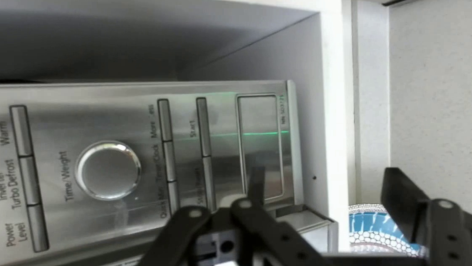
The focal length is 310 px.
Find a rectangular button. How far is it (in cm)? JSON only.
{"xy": [19, 111], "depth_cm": 13.7}
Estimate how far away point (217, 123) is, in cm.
18.4
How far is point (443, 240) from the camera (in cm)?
9.2
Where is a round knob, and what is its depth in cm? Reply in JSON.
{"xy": [108, 164], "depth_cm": 14.6}
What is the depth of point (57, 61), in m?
0.301
